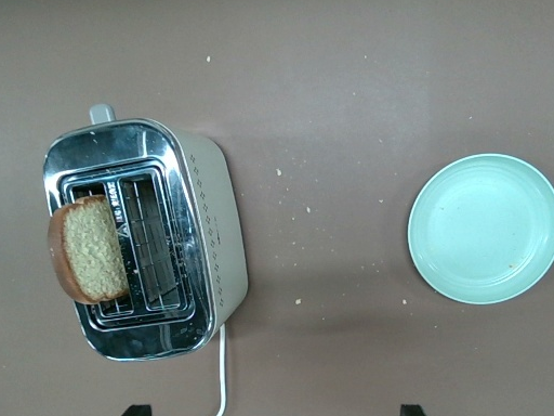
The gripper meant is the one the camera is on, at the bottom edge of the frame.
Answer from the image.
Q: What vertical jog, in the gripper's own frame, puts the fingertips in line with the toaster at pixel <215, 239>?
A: Up: 5.2 cm.
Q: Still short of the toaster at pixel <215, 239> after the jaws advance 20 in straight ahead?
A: No.
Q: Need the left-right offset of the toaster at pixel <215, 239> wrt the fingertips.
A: Left: 8.8 cm.
